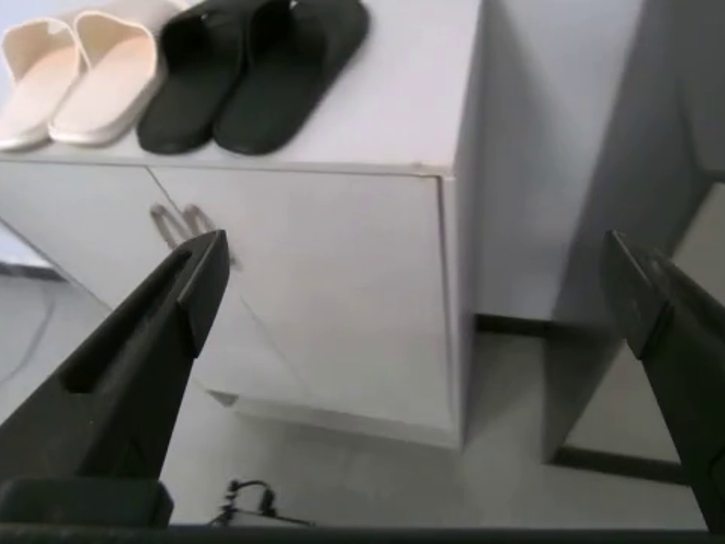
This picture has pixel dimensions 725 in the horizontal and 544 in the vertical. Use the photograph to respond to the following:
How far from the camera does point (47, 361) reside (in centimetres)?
113.4

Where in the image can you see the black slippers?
[249, 44]

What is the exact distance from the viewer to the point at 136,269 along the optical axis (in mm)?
578

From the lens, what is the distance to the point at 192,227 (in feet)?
1.550

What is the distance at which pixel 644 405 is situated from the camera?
58.1 centimetres

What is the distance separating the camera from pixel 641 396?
56.5cm
